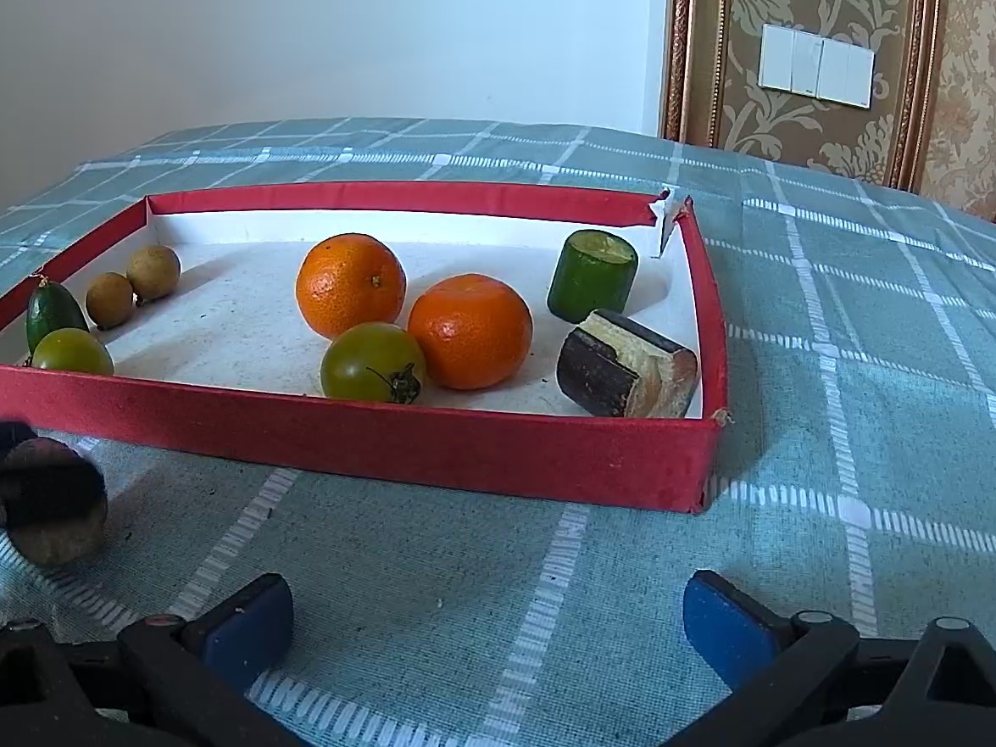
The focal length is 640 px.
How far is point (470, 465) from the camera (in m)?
0.180
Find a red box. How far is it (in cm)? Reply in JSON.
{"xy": [596, 459], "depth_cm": 17.1}
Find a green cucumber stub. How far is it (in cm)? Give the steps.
Position in the image: (596, 269)
Edges: (557, 266), (629, 290)
Apparent size = sqrt((629 - 557)**2 + (290 - 266)**2) = 76 px
Physical size ~ 3.2 cm
Distance from the camera = focal length * physical size / apparent size = 640 * 3.2 / 76 = 26.9 cm
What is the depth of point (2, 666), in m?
0.064
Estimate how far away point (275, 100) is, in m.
0.815
